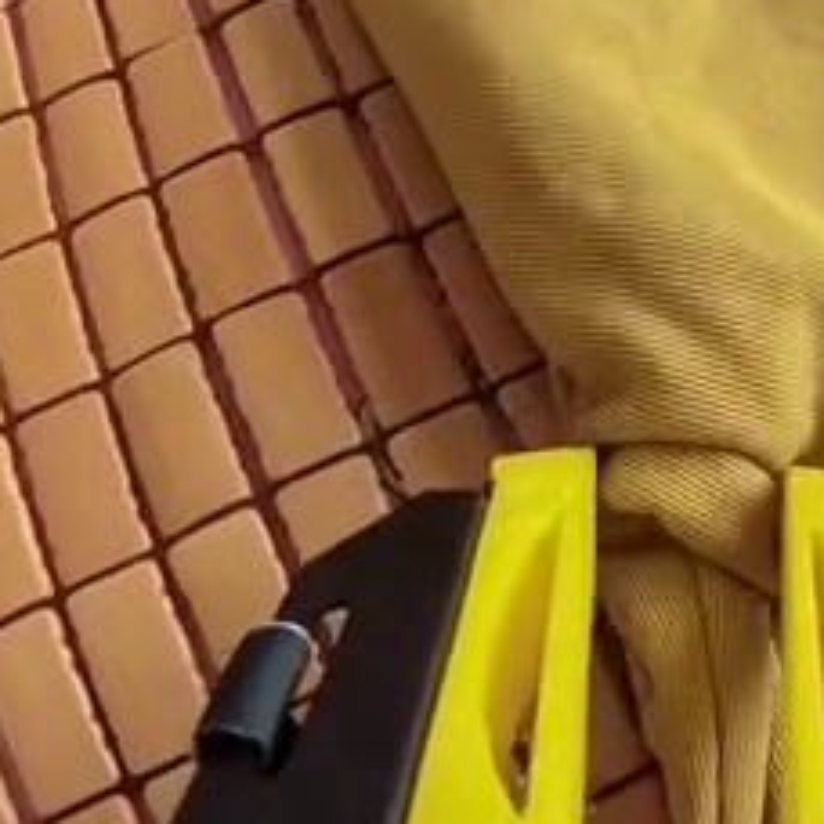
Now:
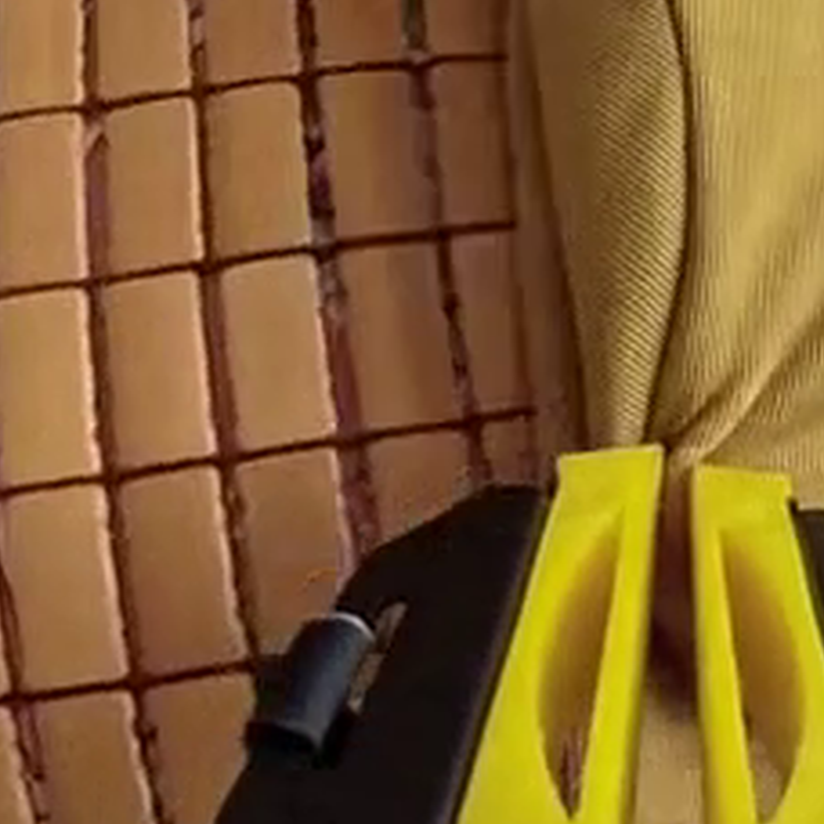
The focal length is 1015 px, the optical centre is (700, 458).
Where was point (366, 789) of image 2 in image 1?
on the gripper
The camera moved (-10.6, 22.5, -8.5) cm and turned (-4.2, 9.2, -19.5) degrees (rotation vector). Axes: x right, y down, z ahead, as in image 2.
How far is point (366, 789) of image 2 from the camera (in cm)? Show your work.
In image 1: it moves with the camera, so can't triangulate
Depth by eye ~ 7.7 cm
